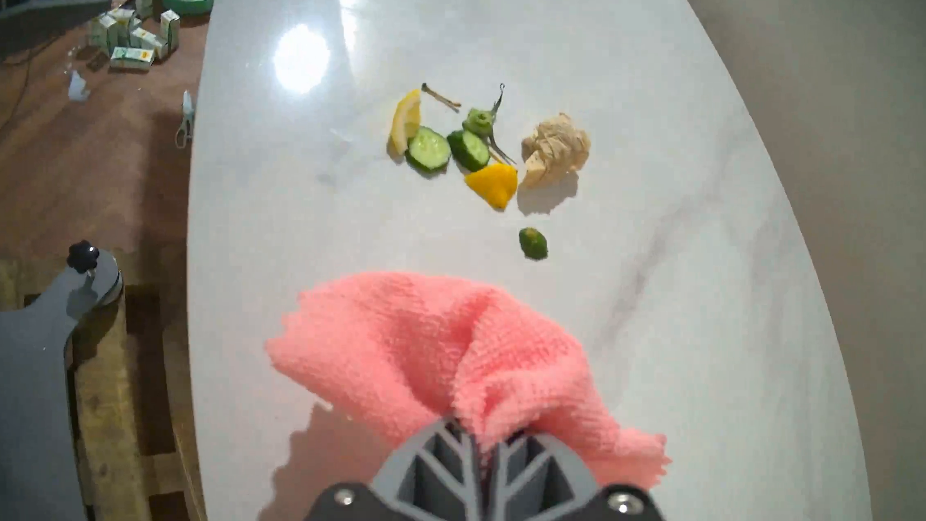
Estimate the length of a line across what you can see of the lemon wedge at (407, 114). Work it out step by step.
True span ≈ 3.6 cm
Opposite edges: (401, 154), (411, 91)
Span in the image = √((411 − 401)² + (154 − 91)²) = 64 px
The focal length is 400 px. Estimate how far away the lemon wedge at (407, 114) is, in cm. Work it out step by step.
Depth = focal length × true span / span in the image = 400 × 3.6 / 64 = 22.5 cm
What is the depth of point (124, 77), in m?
0.878
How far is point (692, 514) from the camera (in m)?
0.266
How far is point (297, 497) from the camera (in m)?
0.144
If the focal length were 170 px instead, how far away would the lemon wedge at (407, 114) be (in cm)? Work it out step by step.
Depth = focal length × true span / span in the image = 170 × 3.6 / 64 = 9.6 cm
